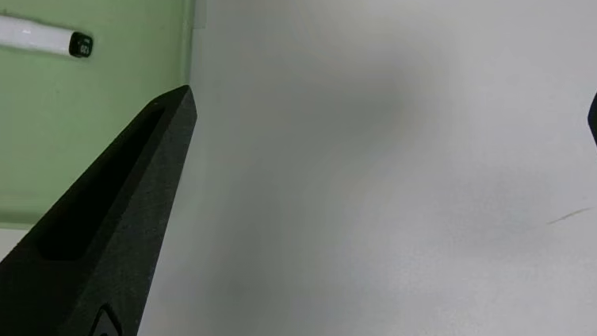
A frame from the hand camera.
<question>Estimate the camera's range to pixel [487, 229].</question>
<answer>about 0.257 m</answer>
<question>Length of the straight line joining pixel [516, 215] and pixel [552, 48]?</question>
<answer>about 0.089 m</answer>
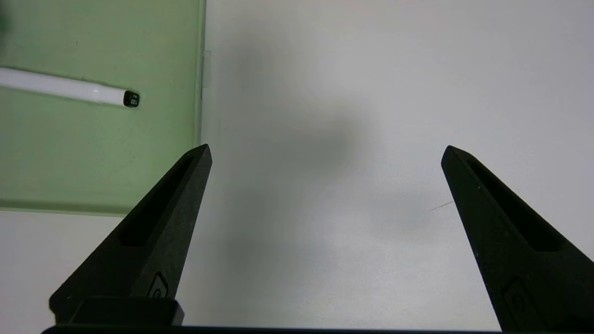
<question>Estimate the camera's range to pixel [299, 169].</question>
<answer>about 0.247 m</answer>
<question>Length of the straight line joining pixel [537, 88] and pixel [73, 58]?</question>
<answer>about 0.384 m</answer>
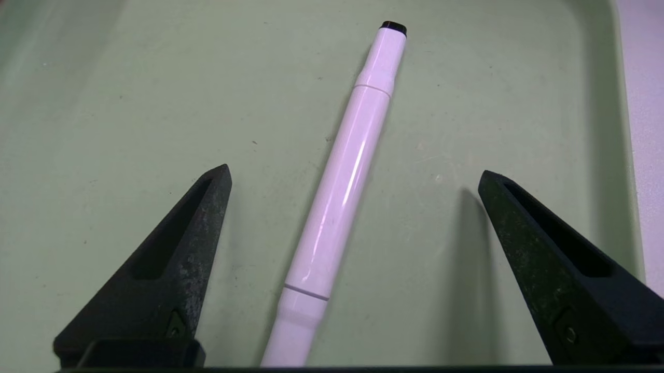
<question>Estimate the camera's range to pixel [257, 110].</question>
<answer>about 0.144 m</answer>
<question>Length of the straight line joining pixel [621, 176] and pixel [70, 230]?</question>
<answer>about 0.216 m</answer>
